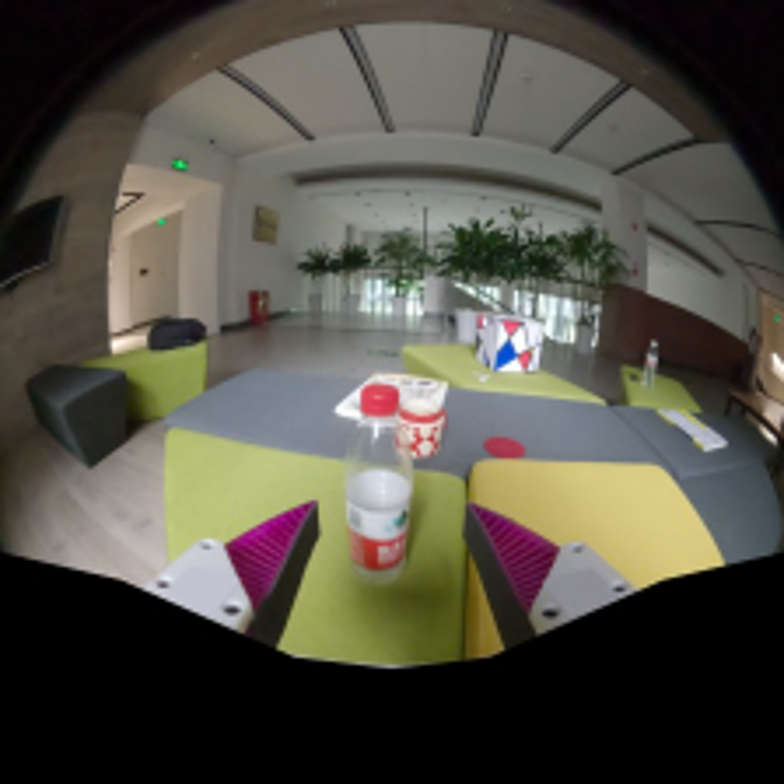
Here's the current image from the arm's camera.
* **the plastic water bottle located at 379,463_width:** 0.06m.
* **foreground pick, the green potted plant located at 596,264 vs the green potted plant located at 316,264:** The green potted plant located at 596,264.
